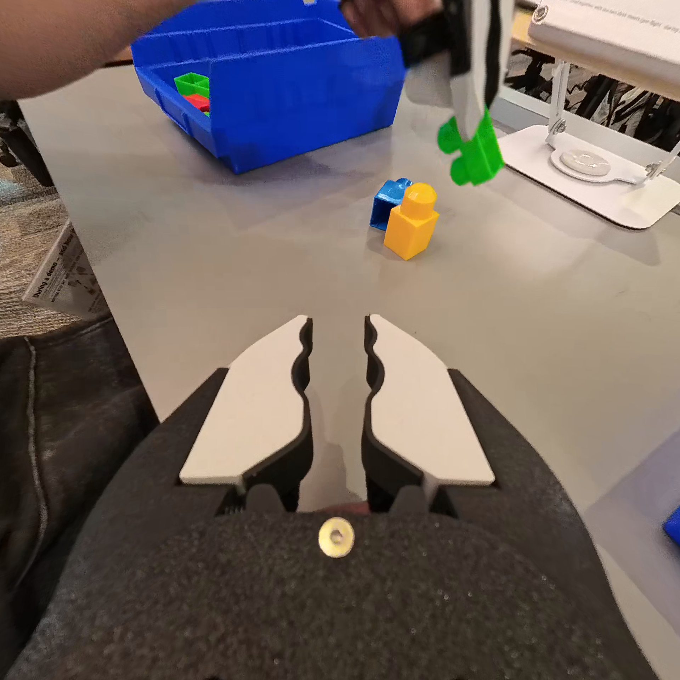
How far into the scene is the surface at (422, 363), counting from the camera?
a) 9.6 cm
b) 4.7 cm
c) 19.6 cm
d) 2.3 cm
=> a
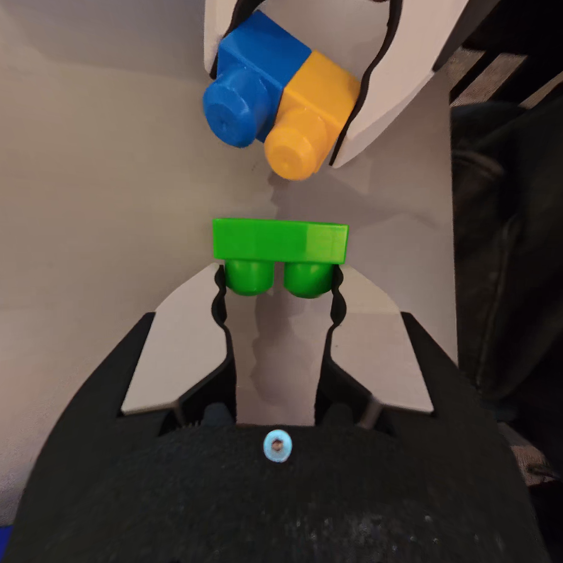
How far into the scene is the surface at (261, 243), counting from the camera?
a) 42.9 cm
b) 11.1 cm
c) 21.9 cm
d) 84.2 cm
=> b
